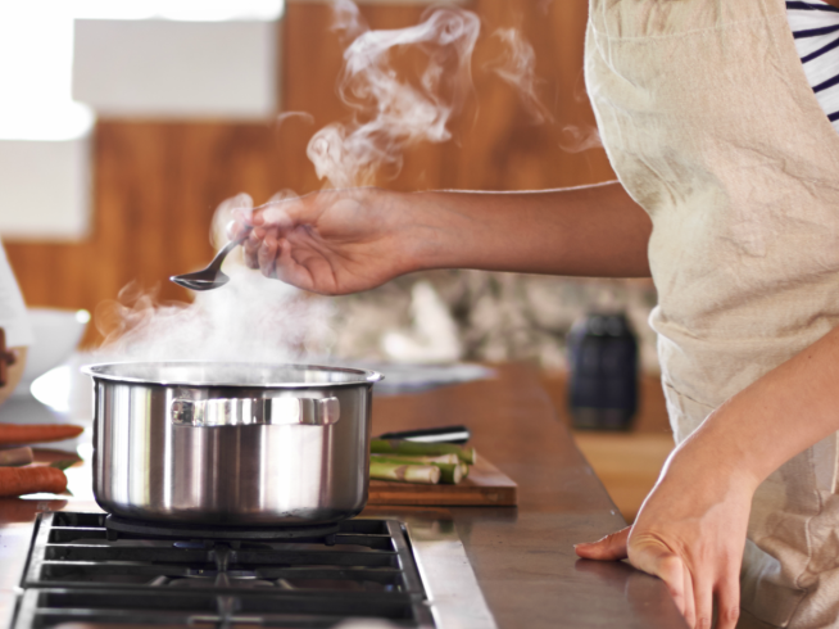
Q: Of the stainless steel saucepan at pixel (231,442) and the spot at pixel (59,266), is the latter farther from the camera? Yes or no?
A: Yes.
Q: Do you think the dark blue canister at pixel (603,371) or the spot at pixel (226,125) is closer to the camera?
A: dark blue canister at pixel (603,371)
Q: What is the depth value of the spot at pixel (217,191)? Measure in feet. Digits only.
A: 10.8
Q: Checking: how far is the spot at pixel (364,239) from my camera right now? Measure in feet. Digits only.
A: 4.5
Q: If you measured straight from the spot at pixel (364,239) to the dark blue canister at pixel (603,371) with a ruler, what would you get? Measure in feet. Digits only.
A: 4.9
